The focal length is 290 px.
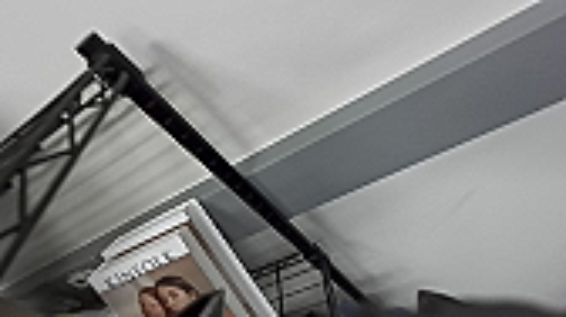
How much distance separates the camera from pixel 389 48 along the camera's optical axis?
13.68 inches

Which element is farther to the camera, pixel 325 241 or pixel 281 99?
pixel 325 241

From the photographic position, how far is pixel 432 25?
334 millimetres

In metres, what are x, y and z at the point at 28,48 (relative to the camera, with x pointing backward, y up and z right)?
(-0.330, 0.127, -0.279)

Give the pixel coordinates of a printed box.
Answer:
[173, 278]

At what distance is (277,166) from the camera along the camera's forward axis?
0.40 meters

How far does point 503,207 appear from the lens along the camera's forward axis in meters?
0.49

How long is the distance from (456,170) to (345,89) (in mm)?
225

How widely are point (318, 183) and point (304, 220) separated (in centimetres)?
11.0

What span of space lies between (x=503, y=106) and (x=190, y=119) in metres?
0.40

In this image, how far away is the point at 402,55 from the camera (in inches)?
13.94

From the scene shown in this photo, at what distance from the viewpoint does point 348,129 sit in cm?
37.1

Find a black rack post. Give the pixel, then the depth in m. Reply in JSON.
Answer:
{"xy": [217, 166], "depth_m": 0.364}

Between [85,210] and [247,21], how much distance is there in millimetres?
403

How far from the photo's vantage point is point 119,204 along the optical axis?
0.48m

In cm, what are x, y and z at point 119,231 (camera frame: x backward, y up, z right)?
(-51.1, -12.2, -27.0)

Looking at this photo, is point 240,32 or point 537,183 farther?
point 537,183

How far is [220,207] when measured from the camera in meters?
0.44
